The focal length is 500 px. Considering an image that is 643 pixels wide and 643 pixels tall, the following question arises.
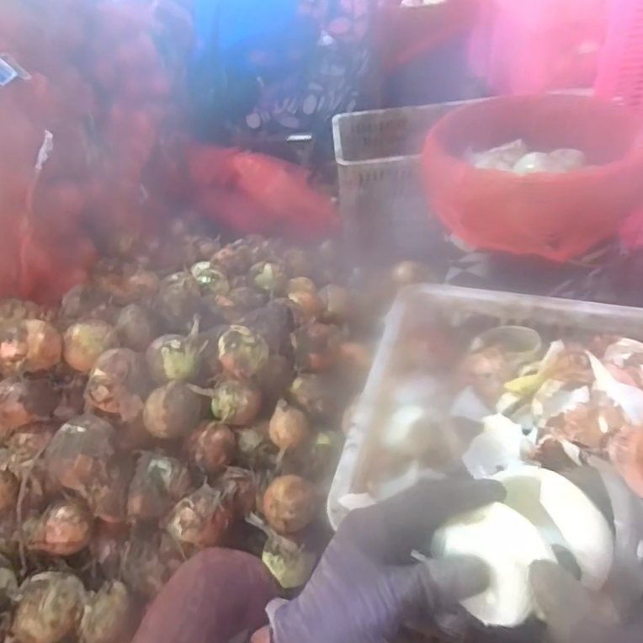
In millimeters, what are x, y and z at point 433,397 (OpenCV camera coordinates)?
(125, 85, 554)

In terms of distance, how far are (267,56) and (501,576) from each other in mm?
1543

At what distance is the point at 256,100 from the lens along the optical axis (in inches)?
60.10

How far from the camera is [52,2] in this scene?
1.134 metres

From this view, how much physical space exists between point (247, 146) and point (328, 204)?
0.339m

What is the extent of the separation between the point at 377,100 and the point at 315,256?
89.3cm

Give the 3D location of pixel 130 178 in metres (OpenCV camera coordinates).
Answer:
(-0.542, -0.406, 1.410)

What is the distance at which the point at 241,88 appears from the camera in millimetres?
1532

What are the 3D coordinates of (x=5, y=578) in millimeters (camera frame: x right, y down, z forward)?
(-429, 349, 673)

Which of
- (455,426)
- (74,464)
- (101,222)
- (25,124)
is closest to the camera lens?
(455,426)

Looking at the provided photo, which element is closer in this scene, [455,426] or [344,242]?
[455,426]

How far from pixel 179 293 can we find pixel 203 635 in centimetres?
59.5

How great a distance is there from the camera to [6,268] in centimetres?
87.1

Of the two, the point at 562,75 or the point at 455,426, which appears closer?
the point at 455,426

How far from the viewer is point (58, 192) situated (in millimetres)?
1097

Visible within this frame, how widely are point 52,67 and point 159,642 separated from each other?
1208 millimetres

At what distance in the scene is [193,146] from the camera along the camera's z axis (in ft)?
4.805

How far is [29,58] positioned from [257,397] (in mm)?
891

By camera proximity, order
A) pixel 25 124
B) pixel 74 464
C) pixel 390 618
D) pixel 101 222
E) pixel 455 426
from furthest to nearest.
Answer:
pixel 101 222, pixel 25 124, pixel 74 464, pixel 455 426, pixel 390 618

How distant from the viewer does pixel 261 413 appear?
822 millimetres

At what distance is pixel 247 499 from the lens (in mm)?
746

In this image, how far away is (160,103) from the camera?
1548 millimetres

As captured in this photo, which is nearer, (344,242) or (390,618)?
(390,618)
